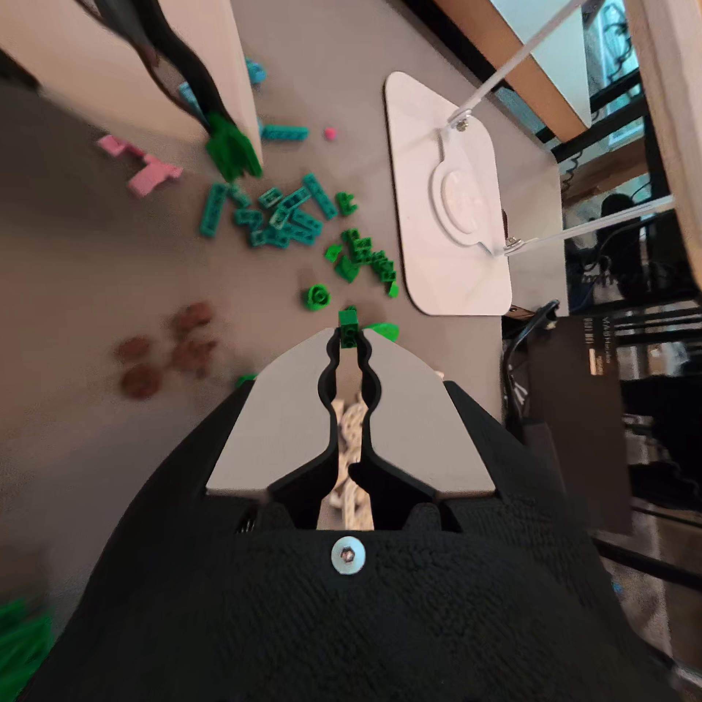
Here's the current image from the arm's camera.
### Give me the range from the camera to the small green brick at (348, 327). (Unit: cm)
13.2 cm.

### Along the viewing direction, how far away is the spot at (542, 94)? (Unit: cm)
It's roughly 37.4 cm from the lens.

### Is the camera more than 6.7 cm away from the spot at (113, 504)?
yep

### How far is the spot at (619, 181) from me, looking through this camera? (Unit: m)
I'd say 2.039 m.

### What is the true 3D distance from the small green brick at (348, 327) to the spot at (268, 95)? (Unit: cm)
That's roughly 18.5 cm.

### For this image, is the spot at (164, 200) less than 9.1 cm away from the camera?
nope

